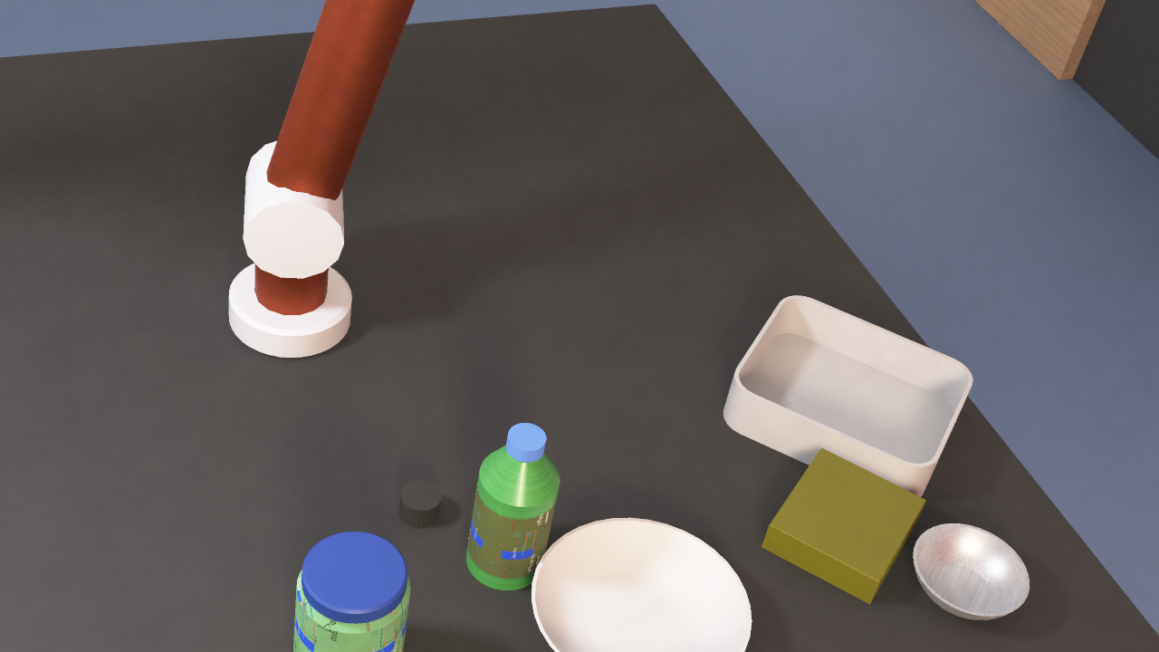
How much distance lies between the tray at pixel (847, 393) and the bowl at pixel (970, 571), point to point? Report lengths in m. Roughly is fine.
0.2
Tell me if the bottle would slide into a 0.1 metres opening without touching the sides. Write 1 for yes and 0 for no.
1
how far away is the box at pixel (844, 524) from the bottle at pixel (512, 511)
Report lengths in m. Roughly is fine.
0.3
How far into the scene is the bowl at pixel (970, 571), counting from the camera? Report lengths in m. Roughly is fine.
1.4
